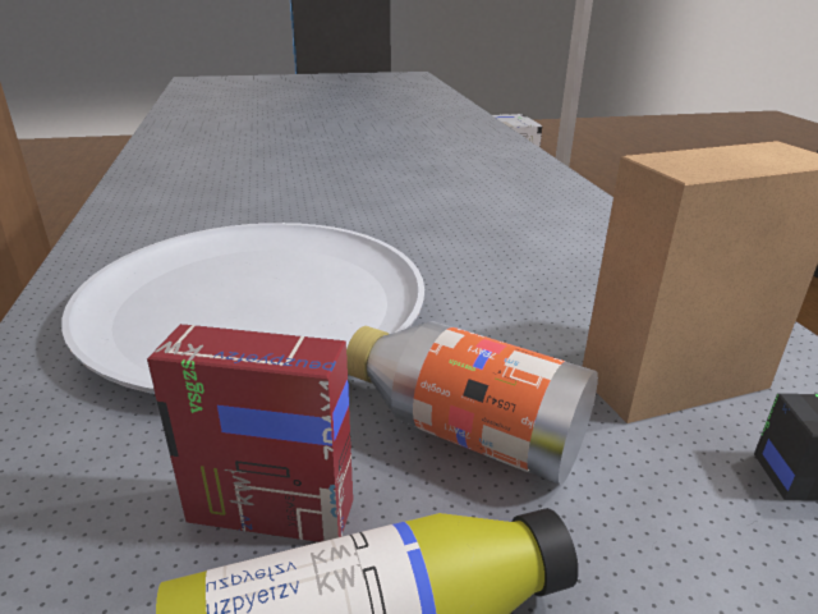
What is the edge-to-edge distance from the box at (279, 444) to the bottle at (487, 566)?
Around 2.1 centimetres
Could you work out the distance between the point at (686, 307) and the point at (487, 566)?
Around 17.5 centimetres
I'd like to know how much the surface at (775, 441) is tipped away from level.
Around 90°
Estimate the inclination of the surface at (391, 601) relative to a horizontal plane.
Around 40°
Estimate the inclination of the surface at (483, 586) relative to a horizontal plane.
Around 52°
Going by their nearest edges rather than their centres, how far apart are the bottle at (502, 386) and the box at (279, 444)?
Around 4.4 centimetres
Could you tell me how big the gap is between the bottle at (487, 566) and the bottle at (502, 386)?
Around 2.9 centimetres
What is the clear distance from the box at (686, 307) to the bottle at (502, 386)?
Around 2.8 centimetres
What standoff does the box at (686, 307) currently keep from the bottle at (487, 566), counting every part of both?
Around 11.0 centimetres
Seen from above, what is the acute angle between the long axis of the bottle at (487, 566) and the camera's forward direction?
Around 72°
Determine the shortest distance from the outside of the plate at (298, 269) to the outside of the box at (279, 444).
Around 4.7 centimetres
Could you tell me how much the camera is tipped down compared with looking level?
Around 30°
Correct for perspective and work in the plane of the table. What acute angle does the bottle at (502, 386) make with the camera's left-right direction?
Around 30°
